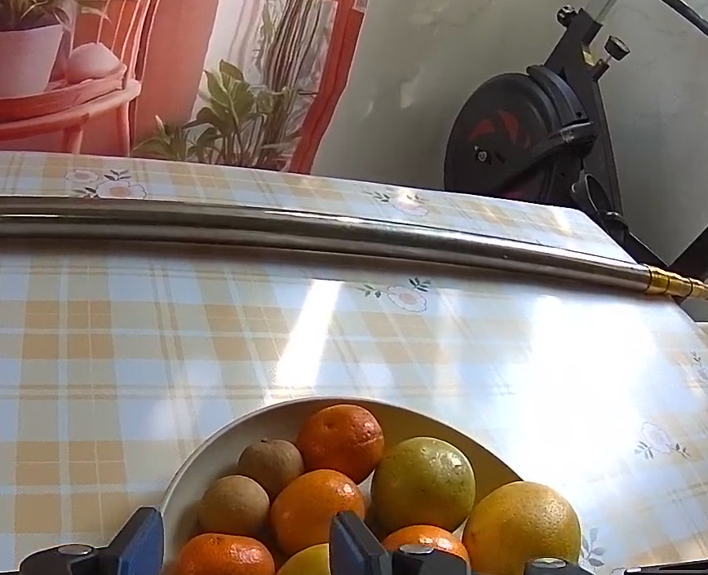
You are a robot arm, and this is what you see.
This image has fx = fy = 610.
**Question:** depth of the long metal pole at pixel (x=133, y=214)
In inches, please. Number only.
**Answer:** 14.9

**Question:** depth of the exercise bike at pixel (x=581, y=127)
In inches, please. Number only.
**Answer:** 48.6

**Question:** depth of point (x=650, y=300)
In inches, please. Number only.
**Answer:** 24.5

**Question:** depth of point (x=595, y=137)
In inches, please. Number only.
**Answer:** 48.6

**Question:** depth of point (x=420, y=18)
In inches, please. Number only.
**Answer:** 59.4

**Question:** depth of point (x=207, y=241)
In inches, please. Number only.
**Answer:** 16.0

